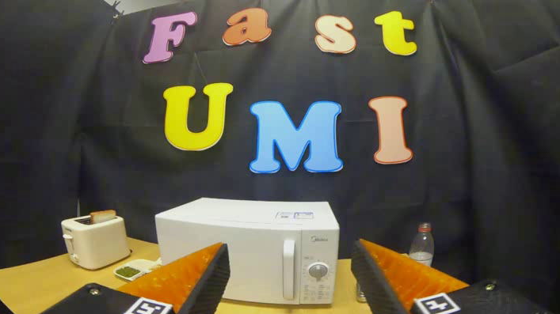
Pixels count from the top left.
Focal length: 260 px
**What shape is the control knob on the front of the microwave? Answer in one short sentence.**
The control knob is round.

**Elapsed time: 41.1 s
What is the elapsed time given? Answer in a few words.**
41.1 seconds

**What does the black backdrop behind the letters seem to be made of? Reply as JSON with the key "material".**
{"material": "fabric"}

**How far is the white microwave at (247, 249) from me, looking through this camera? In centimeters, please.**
approx. 46.8 centimetres

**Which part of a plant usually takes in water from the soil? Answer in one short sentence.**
The roots usually take in water from the soil.

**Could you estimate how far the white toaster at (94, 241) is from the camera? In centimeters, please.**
approx. 53.7 centimetres

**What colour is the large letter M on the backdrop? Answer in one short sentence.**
The letter M is blue.

